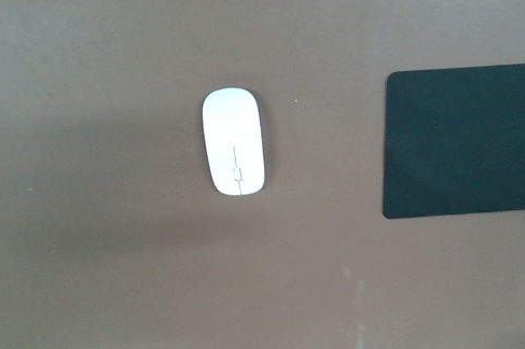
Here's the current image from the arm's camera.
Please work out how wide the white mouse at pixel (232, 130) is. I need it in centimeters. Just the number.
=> 5.7
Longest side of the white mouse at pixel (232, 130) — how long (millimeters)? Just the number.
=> 110
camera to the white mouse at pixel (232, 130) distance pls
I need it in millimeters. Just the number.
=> 431
